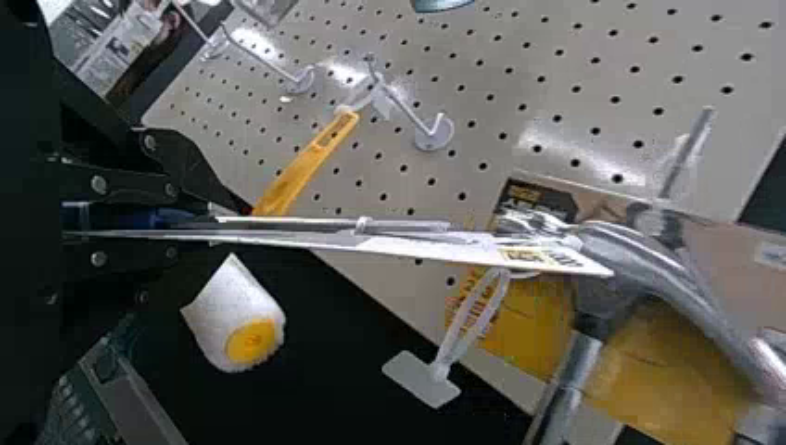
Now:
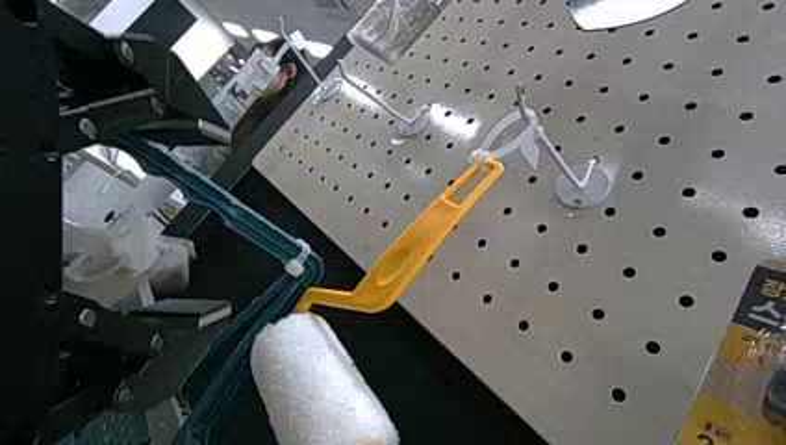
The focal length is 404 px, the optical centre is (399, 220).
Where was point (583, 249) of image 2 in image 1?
[432, 181]
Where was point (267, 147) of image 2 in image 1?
[157, 104]
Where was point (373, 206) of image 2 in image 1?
[266, 158]
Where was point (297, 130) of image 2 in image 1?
[188, 88]
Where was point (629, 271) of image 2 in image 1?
[462, 195]
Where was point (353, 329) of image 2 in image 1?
[255, 265]
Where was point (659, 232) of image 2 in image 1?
[482, 166]
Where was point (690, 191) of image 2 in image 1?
[503, 135]
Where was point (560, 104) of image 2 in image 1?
[420, 67]
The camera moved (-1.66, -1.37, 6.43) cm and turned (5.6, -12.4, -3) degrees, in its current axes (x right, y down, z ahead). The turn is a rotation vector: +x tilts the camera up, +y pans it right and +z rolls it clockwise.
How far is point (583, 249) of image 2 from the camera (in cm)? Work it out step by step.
Same point in image 1: (432, 181)
Lens distortion: small
Corrected for the turn = (432, 181) rotated by (-5.6, 12.4, 3) degrees = (524, 224)
Shift in x = 524 − 583 = -59 px
Pixels from centre = 524 − 399 = 125 px
Depth = (focal length × move right − pixels from centre × move ahead) / shift = (404 × (-1.66) − 125 × 6.43) / (-59) = (-670.64 − 803.75) / (-59) = -1474.39 / (-59) = 25.0 cm
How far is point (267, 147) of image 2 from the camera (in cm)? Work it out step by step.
Same point in image 1: (157, 104)
Lens distortion: small
Corrected for the turn = (157, 104) rotated by (-5.6, 12.4, 3) degrees = (272, 146)
Shift in x = 272 − 267 = 5 px, too small to triangulate
Estimated depth ≈ 53.8 cm
